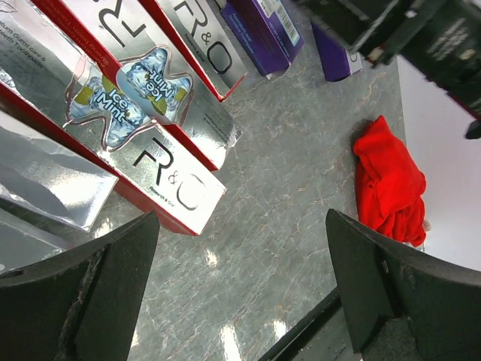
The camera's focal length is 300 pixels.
**Is the red cloth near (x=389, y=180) at a distance of less than 210 millimetres from the tips of the gripper fingers? (yes/no)**
No.

